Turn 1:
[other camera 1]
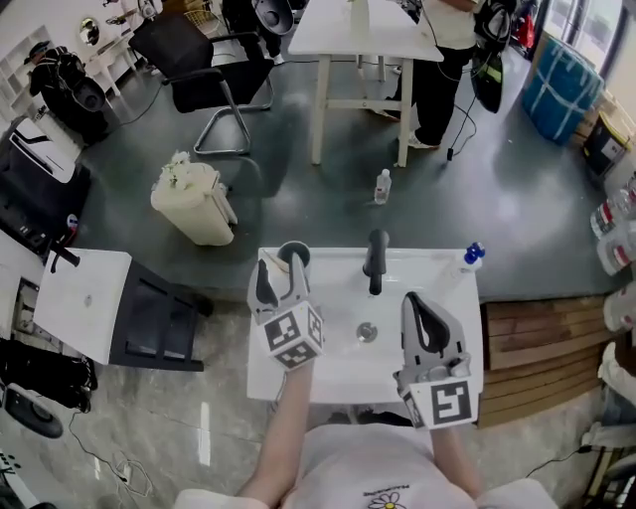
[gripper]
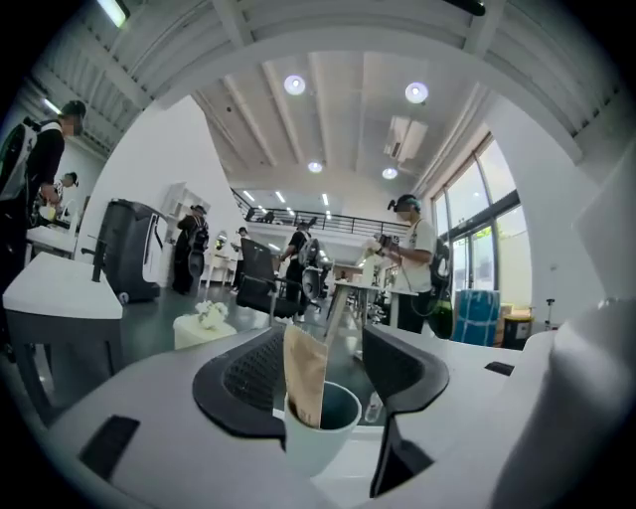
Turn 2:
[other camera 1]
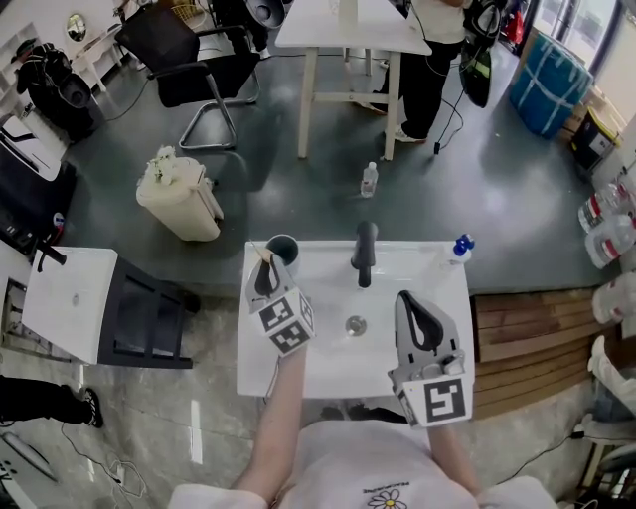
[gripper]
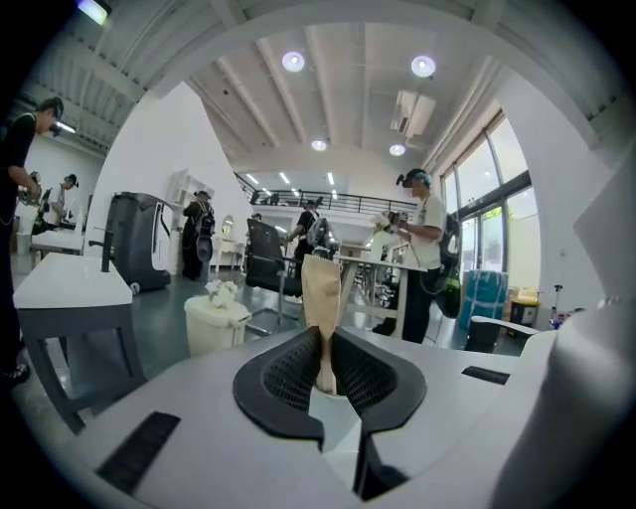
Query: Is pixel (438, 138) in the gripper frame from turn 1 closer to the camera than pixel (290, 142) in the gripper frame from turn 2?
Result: Yes.
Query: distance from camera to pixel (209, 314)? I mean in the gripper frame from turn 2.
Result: Around 0.50 m.
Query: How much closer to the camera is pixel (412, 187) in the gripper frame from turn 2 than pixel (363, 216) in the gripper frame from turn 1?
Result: 4.41 m.
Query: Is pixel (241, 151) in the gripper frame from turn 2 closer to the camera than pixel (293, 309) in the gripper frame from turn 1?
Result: No.
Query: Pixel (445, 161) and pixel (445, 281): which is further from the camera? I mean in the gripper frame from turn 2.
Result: Pixel (445, 161).
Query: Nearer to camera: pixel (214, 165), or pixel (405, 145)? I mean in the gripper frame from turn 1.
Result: Pixel (214, 165).
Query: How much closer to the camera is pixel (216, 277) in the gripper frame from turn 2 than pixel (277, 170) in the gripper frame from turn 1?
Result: 3.32 m.
